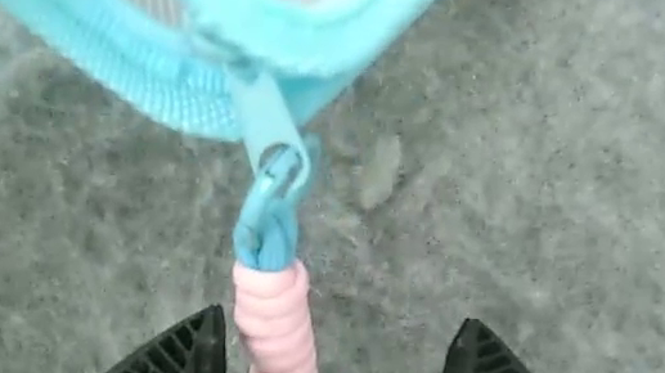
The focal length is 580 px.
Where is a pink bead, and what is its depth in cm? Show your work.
Pixel: (277, 326)
Edges: (241, 333), (311, 325)
Size in pixels = √((311 - 241)² + (333 - 325)²) = 70 px
True size ≈ 1.5 cm
Depth = focal length · true size / size in pixels = 580 · 1.5 / 70 = 12.4 cm
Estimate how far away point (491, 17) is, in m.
0.186
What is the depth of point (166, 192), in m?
0.175
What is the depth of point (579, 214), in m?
0.180
